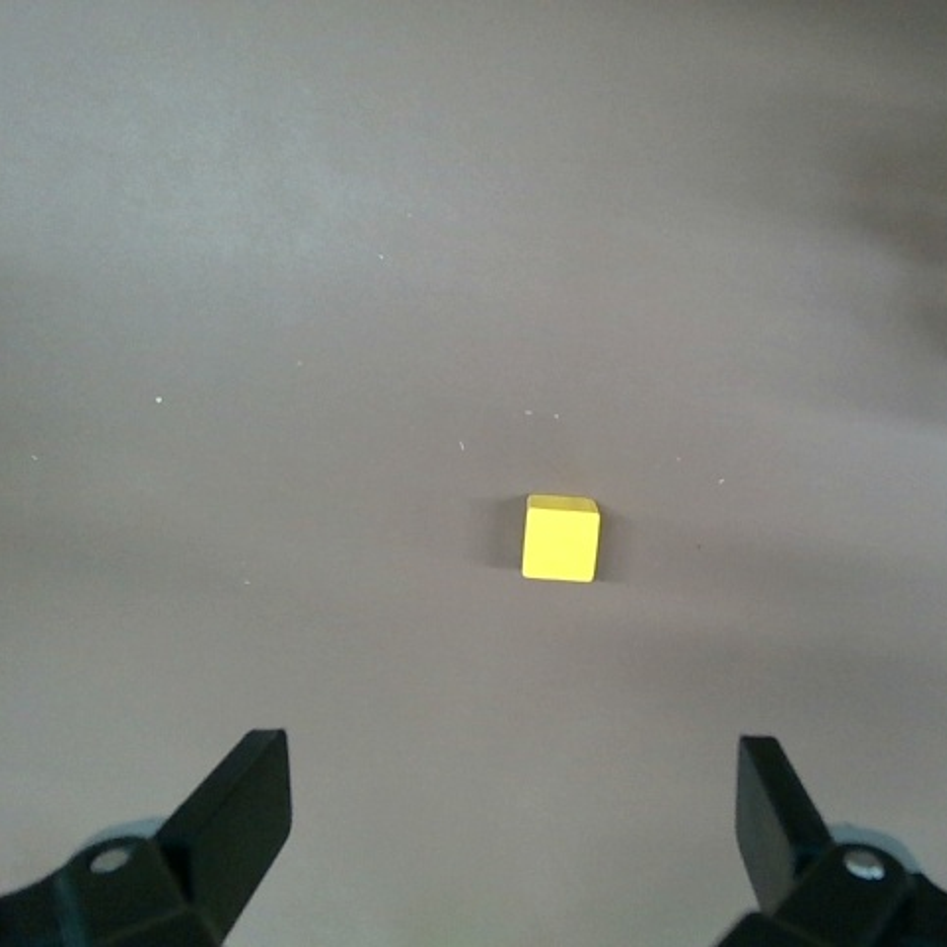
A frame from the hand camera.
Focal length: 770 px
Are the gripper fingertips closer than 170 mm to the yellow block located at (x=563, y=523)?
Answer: No
